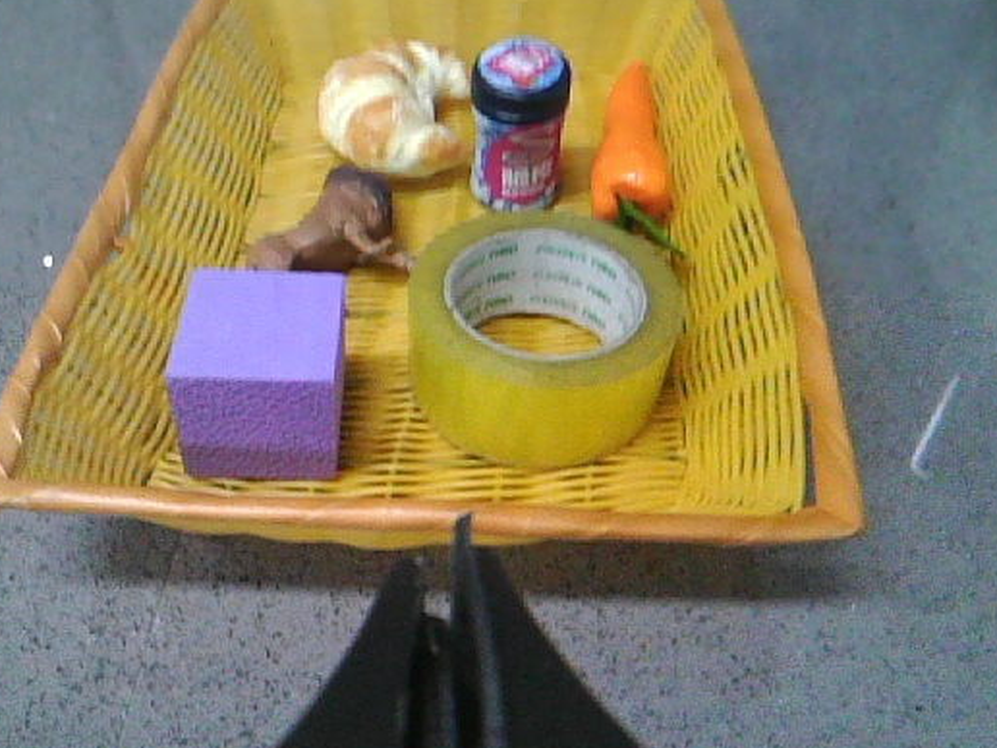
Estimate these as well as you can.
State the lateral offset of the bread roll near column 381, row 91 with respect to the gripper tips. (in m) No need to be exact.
left: 0.03m
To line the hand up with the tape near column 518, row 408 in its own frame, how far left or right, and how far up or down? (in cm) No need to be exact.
right: 3cm, down: 7cm
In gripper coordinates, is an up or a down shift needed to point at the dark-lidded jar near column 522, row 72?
up
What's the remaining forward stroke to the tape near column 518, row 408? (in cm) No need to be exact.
approximately 23cm
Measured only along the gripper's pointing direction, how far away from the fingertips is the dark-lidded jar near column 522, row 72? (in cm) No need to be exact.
approximately 37cm
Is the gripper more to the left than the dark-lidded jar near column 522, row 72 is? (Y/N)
Y
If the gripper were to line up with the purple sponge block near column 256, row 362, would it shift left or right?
left
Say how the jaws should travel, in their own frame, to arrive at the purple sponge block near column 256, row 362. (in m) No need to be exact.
left: 0.07m, down: 0.05m, forward: 0.22m
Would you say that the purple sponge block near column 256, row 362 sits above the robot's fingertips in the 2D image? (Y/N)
Y
